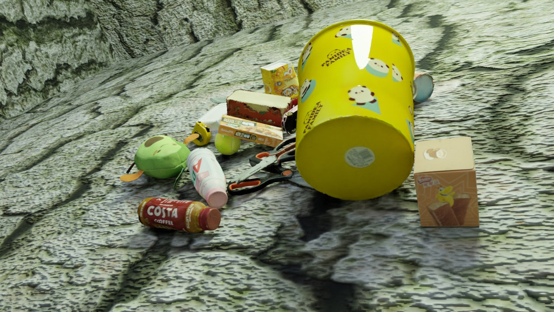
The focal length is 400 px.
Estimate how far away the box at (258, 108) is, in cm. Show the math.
Opposite edges: (226, 98), (288, 110)
Real size across the view: about 16.9 cm
Size in pixels = sqrt((288 - 226)^2 + (110 - 98)^2) = 63 px
Depth = focal length * real size / size in pixels = 400 * 16.9 / 63 = 107.3 cm
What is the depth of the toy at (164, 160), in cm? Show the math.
Opposite edges: (120, 179), (198, 134)
Real size across the view: about 22.7 cm
Size in pixels = sqrt((198 - 120)^2 + (179 - 134)^2) = 90 px
Depth = focal length * real size / size in pixels = 400 * 22.7 / 90 = 100.9 cm
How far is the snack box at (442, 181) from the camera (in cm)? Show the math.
Opposite edges: (447, 138), (447, 226)
Real size across the view: about 12.8 cm
Size in pixels = 226 - 138 = 88 px
Depth = focal length * real size / size in pixels = 400 * 12.8 / 88 = 58.2 cm
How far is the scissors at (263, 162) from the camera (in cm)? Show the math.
Opposite edges: (232, 179), (294, 148)
Real size across the view: about 14.3 cm
Size in pixels = sqrt((294 - 232)^2 + (179 - 148)^2) = 69 px
Depth = focal length * real size / size in pixels = 400 * 14.3 / 69 = 82.9 cm
